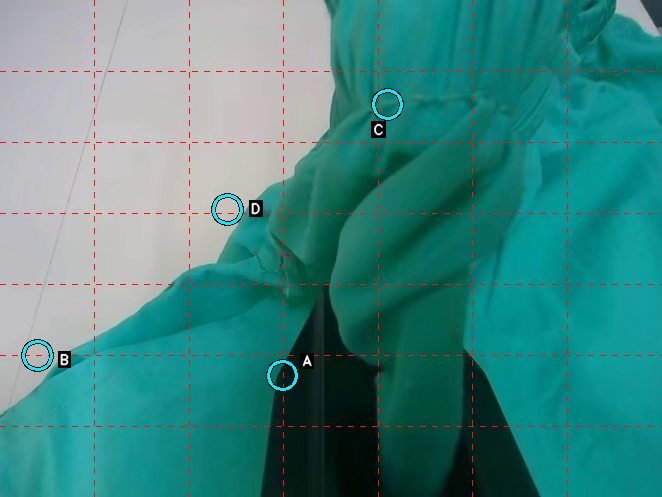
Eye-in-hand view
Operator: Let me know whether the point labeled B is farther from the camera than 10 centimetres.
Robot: yes
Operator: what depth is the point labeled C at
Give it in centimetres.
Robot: 6.1
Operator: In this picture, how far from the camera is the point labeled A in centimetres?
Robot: 6.4
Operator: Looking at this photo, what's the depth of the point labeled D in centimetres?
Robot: 23.5
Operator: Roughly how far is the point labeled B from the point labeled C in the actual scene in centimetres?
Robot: 24.4
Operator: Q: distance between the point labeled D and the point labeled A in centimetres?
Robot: 18.4
